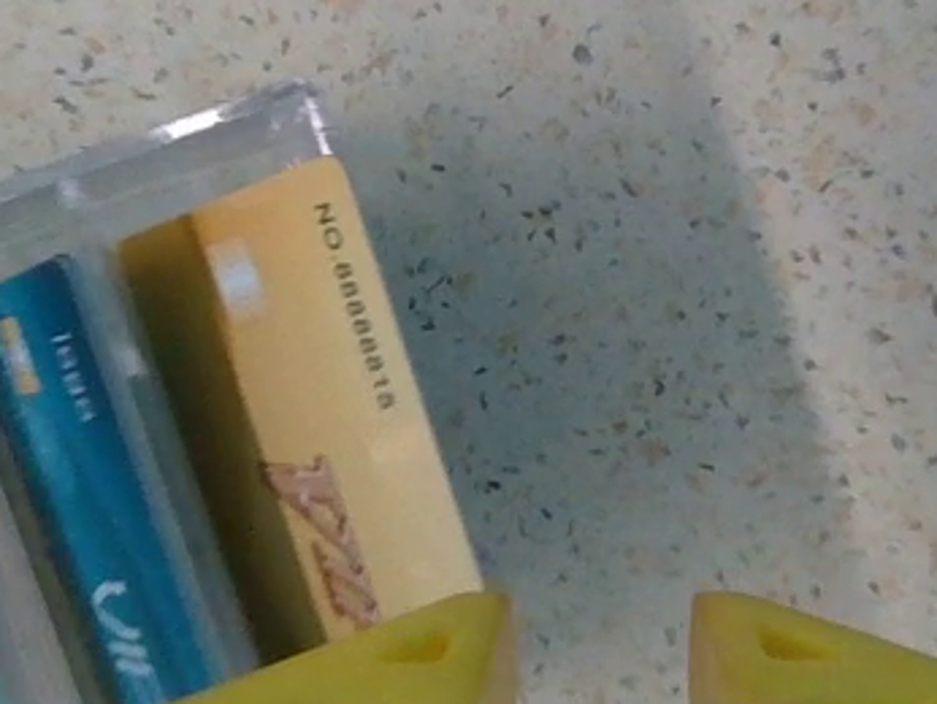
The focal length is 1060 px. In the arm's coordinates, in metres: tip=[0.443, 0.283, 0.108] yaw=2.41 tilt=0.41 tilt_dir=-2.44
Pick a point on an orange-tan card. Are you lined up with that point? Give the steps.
Orange-tan card: pixel (326, 431)
Where the gripper would land: (566, 420)
Gap right in the picture: about -0.031 m
Gap up in the picture: about 0.011 m
Picture right, in the arm's axes = (cos(yaw), sin(yaw)) = (cos(2.41), sin(2.41)) = (-0.744, 0.668)
Picture up, in the arm's axes = (-sin(yaw), cos(yaw)) = (-0.668, -0.744)
Move = gap right * picture right + gap up * picture up = -0.031 * (-0.744, 0.668) + 0.011 * (-0.668, -0.744) = (0.016, -0.029) m
Goal = tip + move = (0.443, 0.283) + (0.016, -0.029) = (0.459, 0.254) m
Length of the move = sqrt(0.016^2 + (-0.029)^2) = 0.033 m
Lined up (within 0.02 m)? 0.033 >= 0.02, so no
